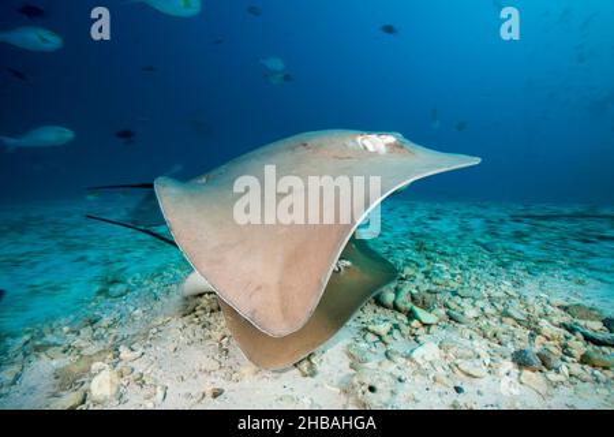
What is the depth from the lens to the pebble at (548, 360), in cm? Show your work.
Opposite edges: (537, 351), (558, 368)
Real span across the view ≈ 14.8 cm
Span in the image = √((558 − 537)² + (368 − 351)²) = 27 px
Focal length ≈ 330 px
Depth = focal length × real span / span in the image = 330 × 14.8 / 27 = 180.9 cm
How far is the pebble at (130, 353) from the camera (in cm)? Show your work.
Opposite edges: (118, 349), (143, 354)
Real span across the view ≈ 15.7 cm
Span in the image = √((143 − 118)² + (354 − 349)²) = 25 px
Depth = focal length × real span / span in the image = 330 × 15.7 / 25 = 207.2 cm
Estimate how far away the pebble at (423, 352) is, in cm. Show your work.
Opposite edges: (410, 353), (440, 353)
Real span across the view ≈ 17.2 cm
Span in the image = 440 − 410 = 30 px
Depth = focal length × real span / span in the image = 330 × 17.2 / 30 = 189.2 cm
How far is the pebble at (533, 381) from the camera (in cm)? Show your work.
Opposite edges: (520, 372), (548, 390)
Real span across the view ≈ 17.1 cm
Span in the image = √((548 − 520)² + (390 − 372)²) = 33 px
Depth = focal length × real span / span in the image = 330 × 17.1 / 33 = 171.0 cm
